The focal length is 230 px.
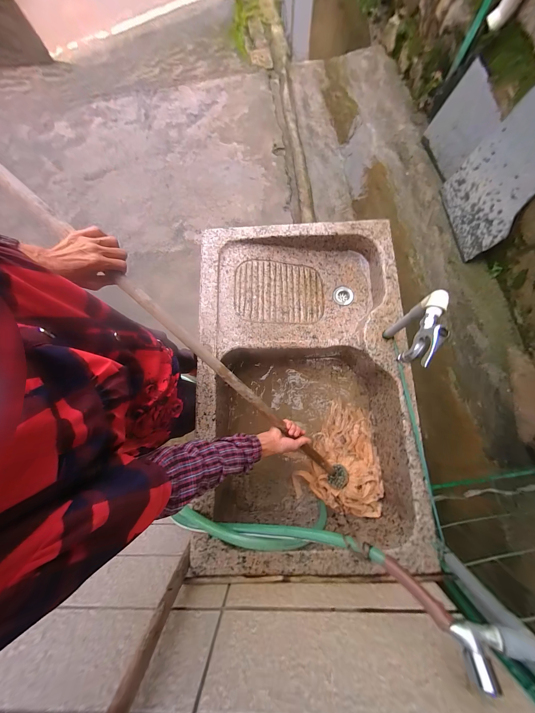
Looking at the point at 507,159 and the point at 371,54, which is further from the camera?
the point at 371,54

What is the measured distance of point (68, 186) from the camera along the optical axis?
1.449m

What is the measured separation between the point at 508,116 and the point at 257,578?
81.58 inches

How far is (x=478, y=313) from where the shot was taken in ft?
4.198

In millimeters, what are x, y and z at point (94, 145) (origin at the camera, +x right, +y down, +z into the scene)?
(-1131, -1379, 1498)

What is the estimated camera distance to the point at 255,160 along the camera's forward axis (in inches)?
57.28

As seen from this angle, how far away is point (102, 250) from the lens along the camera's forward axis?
14.81 inches

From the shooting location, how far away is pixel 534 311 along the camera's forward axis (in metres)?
1.116

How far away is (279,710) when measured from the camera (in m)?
0.289

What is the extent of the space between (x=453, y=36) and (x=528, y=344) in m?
1.754

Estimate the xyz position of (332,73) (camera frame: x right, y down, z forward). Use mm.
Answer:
(466, -2020, 1633)

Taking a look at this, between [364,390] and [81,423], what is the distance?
72.1 cm

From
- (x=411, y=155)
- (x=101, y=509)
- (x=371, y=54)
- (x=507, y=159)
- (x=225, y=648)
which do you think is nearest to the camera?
(x=101, y=509)

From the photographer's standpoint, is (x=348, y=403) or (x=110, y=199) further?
(x=110, y=199)

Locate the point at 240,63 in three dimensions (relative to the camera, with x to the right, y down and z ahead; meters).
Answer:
(-0.195, -2.102, 1.644)

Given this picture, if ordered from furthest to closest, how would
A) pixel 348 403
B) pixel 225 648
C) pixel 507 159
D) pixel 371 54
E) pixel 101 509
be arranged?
pixel 371 54 → pixel 507 159 → pixel 348 403 → pixel 225 648 → pixel 101 509

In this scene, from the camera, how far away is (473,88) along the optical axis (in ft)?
3.818

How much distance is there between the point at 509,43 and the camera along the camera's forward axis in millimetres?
1036

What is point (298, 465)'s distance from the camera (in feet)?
2.334

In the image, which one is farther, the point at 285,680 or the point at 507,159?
the point at 507,159

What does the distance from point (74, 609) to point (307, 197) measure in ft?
6.170

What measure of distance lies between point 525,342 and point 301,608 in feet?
5.093

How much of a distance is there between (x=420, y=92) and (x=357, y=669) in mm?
2585
